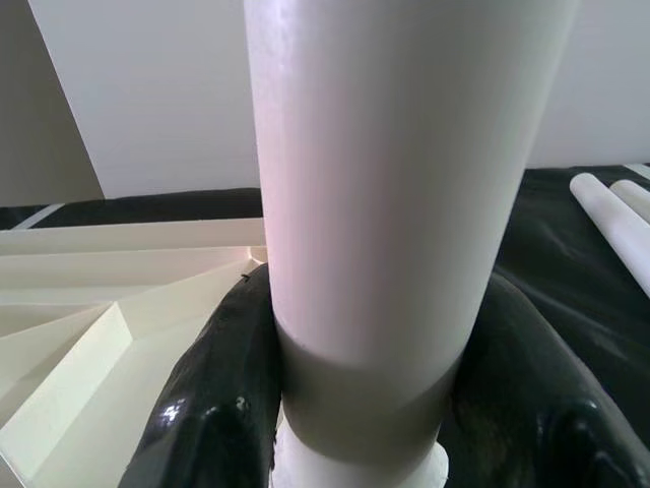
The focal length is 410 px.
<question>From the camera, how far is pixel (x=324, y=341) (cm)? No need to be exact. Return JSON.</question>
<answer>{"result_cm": 6}</answer>
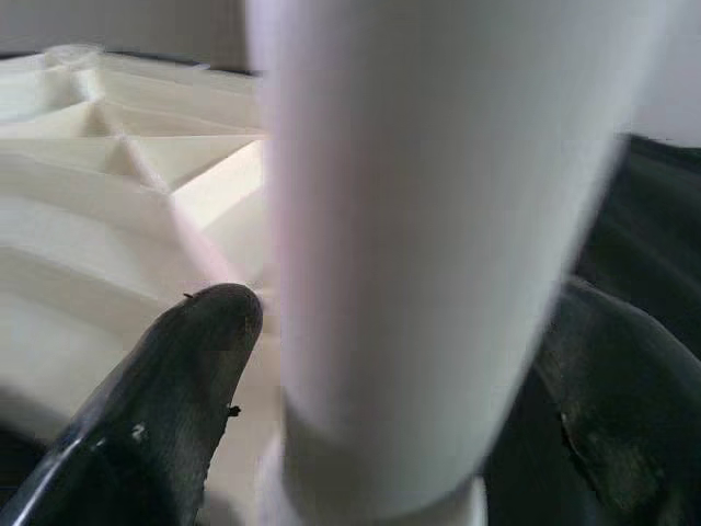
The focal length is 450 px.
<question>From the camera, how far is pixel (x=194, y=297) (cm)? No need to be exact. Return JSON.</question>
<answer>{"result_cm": 9}</answer>
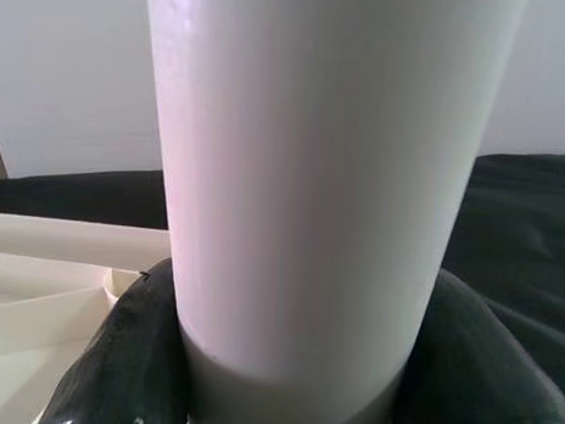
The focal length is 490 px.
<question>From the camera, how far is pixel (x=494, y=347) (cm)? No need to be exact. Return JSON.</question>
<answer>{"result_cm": 6}</answer>
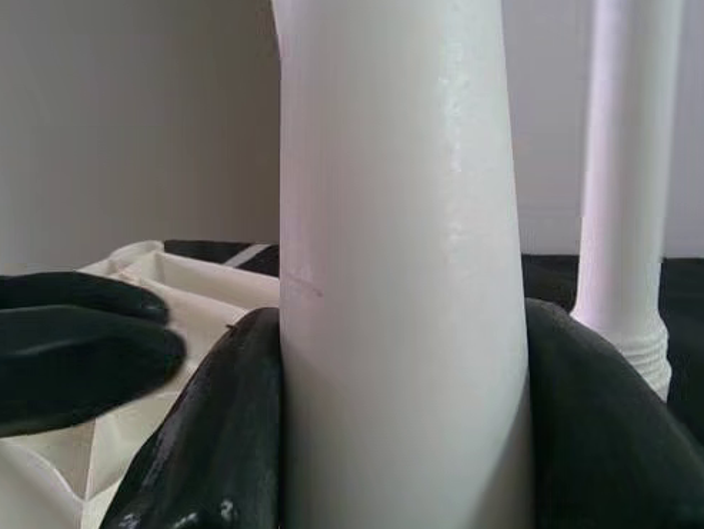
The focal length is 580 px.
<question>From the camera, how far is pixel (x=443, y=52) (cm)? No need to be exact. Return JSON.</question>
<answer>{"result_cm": 7}</answer>
